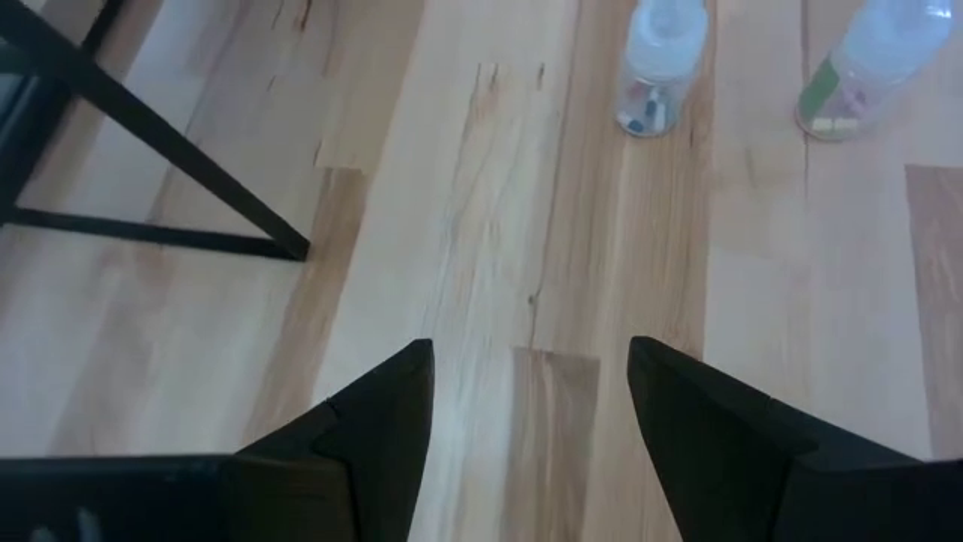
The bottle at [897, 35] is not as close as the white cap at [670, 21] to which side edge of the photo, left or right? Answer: left
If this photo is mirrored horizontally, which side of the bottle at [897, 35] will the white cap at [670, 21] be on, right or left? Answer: right
